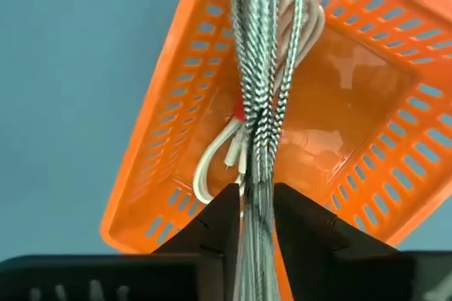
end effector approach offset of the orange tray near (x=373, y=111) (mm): 46
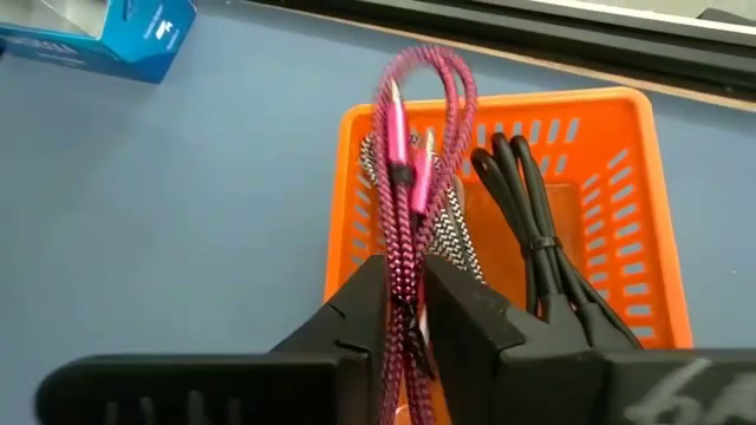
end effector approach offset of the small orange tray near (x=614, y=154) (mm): 51
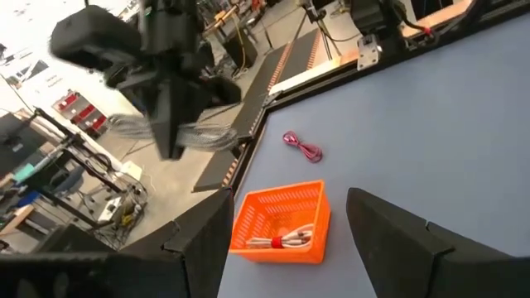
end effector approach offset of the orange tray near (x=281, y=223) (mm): 302
